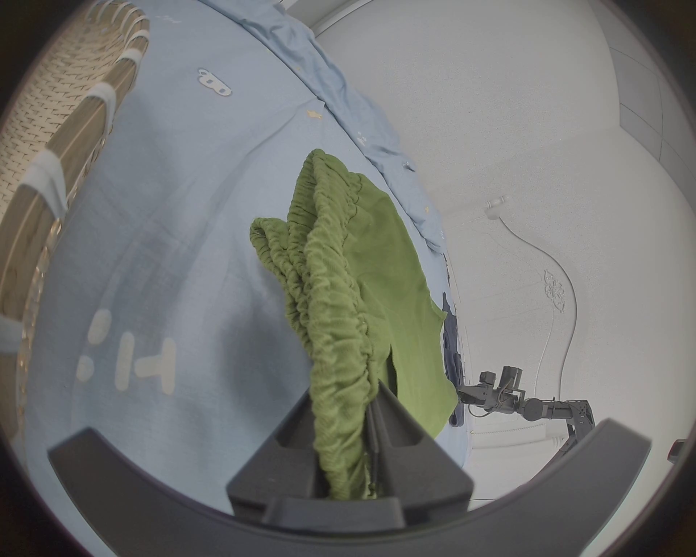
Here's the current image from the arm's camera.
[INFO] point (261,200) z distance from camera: 139mm
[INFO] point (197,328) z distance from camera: 81mm
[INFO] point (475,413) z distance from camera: 651mm
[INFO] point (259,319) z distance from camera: 113mm
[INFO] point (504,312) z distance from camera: 770mm
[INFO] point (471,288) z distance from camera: 939mm
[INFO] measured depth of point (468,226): 1099mm
